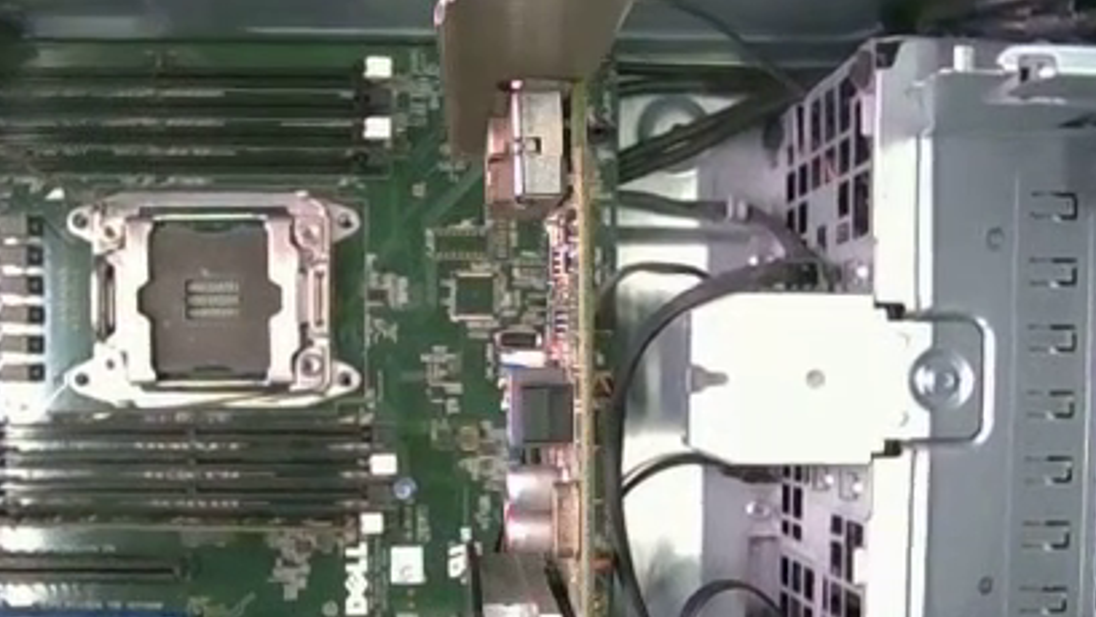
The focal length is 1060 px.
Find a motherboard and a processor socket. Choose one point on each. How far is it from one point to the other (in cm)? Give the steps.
Motherboard: at (180, 363), depth ≈ 37.3 cm
Processor socket: at (210, 296), depth ≈ 37.3 cm
Gap in the image plane ≈ 2.6 cm
Depth gap = 37.3 - 37.3 = 0.0 cm
Distance = sqrt(gap in the image plane^2 + depth gap^2) = sqrt(2.6^2 + 0.0^2) = 2.6 cm
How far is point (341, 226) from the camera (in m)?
0.37
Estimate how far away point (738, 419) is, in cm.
30.1
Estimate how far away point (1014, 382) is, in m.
0.30
